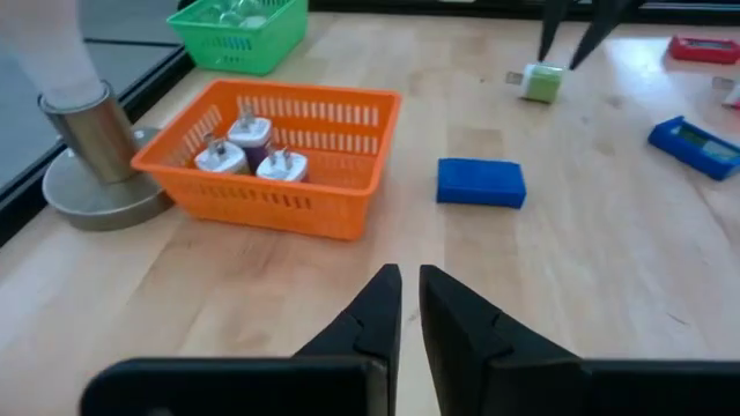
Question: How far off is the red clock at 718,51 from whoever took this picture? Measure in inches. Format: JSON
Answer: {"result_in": 16.1}

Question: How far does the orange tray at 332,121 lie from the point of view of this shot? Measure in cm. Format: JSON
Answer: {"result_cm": 29.4}

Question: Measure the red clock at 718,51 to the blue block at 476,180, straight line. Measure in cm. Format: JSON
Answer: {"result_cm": 37.3}

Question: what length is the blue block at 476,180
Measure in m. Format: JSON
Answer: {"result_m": 0.060}

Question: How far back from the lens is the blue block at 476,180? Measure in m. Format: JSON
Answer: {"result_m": 0.267}

